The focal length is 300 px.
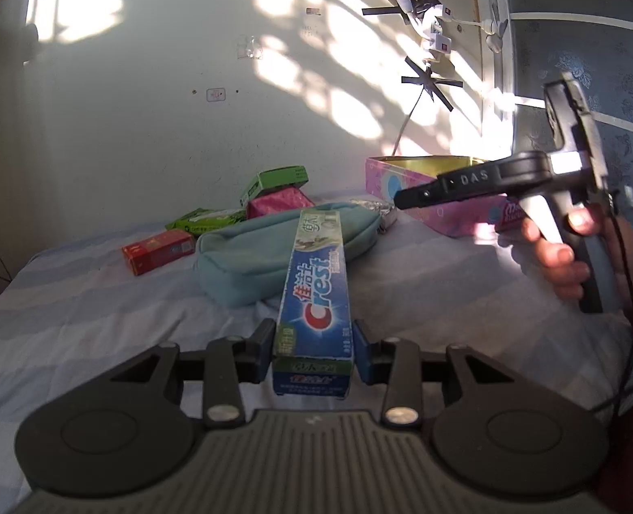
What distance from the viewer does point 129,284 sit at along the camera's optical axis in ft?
0.871

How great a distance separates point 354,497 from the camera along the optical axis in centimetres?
3.8

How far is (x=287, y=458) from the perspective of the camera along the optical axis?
0.048 m

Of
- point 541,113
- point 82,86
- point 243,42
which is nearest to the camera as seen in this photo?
point 82,86

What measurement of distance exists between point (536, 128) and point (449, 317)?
2.402 feet

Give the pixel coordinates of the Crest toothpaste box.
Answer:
(315, 290)

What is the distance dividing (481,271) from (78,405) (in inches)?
12.53

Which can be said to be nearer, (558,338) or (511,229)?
(558,338)

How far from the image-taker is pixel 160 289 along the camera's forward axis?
0.853ft

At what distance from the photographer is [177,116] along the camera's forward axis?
0.409 m

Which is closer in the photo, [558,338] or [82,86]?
[558,338]

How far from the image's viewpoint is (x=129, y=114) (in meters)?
0.369

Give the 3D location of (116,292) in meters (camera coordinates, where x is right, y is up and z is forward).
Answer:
(-0.196, -0.035, 0.251)

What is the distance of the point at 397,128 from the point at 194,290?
0.548m

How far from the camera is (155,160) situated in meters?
0.419

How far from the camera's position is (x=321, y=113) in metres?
0.519

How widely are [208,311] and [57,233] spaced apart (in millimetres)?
384

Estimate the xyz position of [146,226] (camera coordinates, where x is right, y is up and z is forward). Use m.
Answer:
(-0.273, 0.049, 0.433)
